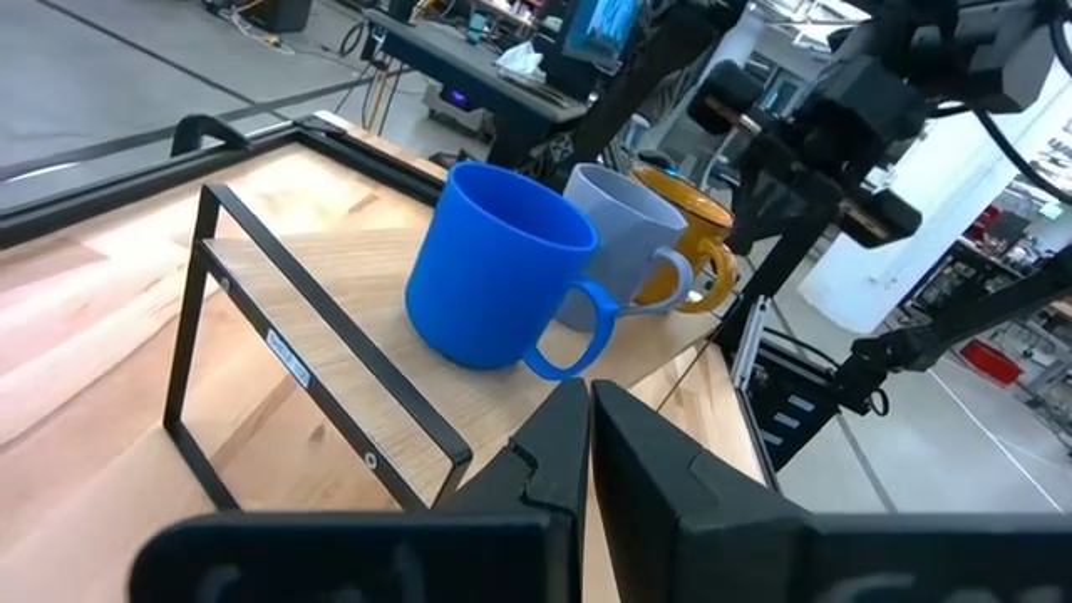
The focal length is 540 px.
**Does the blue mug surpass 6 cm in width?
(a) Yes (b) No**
(a) Yes

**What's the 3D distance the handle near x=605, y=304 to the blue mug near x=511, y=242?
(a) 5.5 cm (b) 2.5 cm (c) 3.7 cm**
(a) 5.5 cm

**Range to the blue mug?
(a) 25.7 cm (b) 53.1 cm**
(a) 25.7 cm

